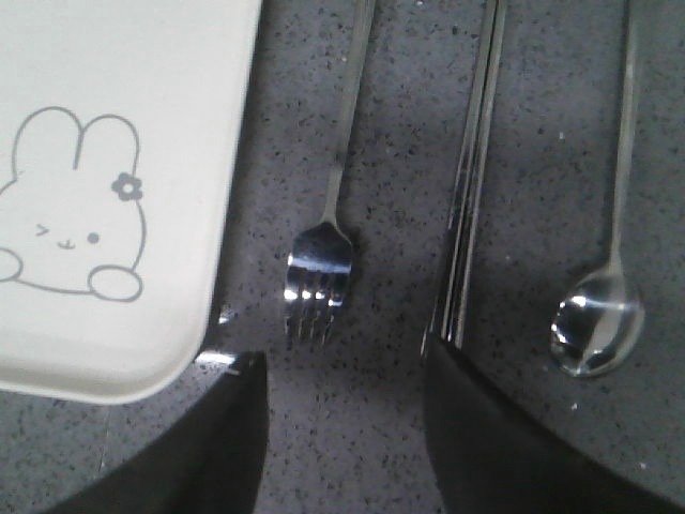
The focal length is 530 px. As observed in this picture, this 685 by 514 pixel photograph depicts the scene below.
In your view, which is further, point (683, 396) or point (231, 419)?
point (683, 396)

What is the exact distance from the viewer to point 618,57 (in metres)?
0.227

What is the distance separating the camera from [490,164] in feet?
0.726

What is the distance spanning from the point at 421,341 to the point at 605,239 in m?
0.089

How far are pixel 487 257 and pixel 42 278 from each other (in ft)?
0.583

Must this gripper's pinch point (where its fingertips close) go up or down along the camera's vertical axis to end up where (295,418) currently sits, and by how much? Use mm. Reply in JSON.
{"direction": "down", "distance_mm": 38}

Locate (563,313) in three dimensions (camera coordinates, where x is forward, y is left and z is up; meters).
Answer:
(0.221, -0.093, -0.029)

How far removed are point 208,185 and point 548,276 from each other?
0.145m

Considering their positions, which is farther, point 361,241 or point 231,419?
point 361,241

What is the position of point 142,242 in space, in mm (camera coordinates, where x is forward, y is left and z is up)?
(209, 78, 1)

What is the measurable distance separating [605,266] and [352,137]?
119 mm

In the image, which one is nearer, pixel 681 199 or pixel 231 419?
pixel 231 419

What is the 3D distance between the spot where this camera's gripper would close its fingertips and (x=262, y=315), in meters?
0.103

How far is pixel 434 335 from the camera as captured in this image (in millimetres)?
217

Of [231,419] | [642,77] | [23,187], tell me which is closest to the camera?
[231,419]

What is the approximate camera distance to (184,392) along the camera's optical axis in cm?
21.0

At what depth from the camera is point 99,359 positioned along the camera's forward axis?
20.5 centimetres

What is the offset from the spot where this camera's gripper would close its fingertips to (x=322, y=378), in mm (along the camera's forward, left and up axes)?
(98, 10, -22)

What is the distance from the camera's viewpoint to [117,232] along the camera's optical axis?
209 millimetres

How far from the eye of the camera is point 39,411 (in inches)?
8.09

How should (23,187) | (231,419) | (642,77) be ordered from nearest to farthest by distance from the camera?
(231,419)
(23,187)
(642,77)

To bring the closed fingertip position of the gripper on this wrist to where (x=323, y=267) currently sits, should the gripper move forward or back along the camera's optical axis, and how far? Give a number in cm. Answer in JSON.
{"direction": "forward", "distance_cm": 9.4}

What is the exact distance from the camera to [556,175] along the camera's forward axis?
0.223 metres

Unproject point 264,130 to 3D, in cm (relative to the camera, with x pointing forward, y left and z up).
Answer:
(21.6, 3.0, 4.7)

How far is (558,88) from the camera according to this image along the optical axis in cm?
22.4

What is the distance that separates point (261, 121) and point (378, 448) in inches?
5.55

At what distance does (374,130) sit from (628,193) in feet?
0.365
